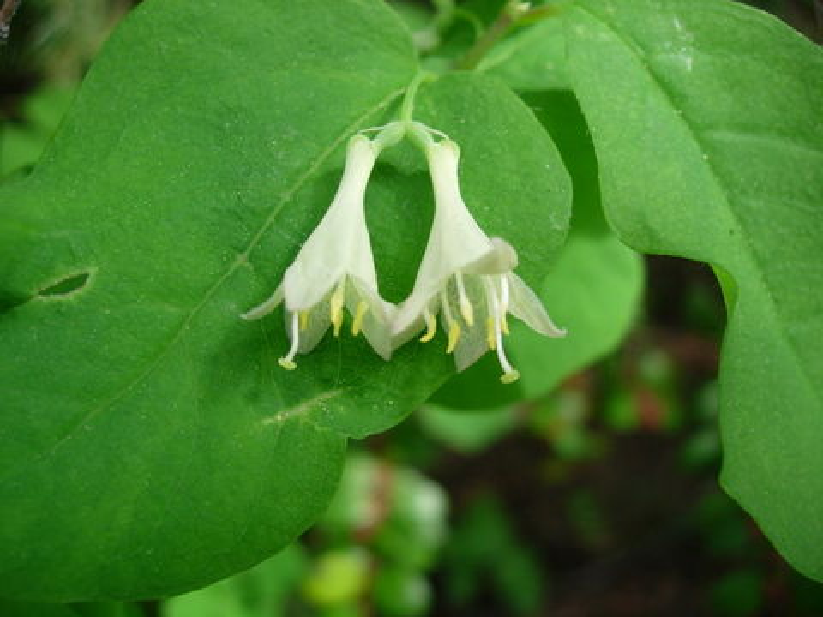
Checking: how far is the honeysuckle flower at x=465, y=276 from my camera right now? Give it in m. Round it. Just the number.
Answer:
0.10
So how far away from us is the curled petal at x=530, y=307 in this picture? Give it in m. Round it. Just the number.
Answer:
0.10
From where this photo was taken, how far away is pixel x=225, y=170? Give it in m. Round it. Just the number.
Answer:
0.10
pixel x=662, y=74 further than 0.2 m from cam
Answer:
no
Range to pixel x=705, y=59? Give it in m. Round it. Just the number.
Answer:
0.11
